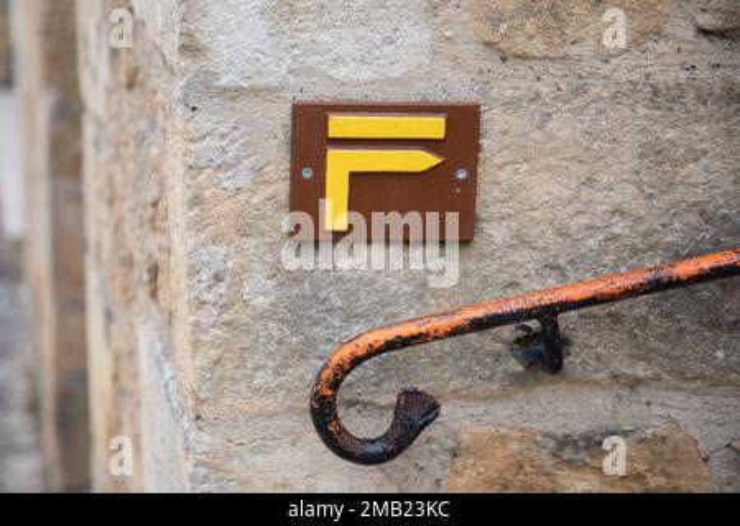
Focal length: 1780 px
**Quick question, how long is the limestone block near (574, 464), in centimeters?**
around 24.6cm

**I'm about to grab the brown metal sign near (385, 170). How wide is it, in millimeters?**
About 168mm.

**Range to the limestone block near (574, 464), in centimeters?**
The depth is 173.1cm.

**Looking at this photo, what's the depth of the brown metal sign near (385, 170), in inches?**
Around 63.8in.

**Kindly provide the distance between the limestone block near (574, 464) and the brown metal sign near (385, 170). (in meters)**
Around 0.354m, point to point.

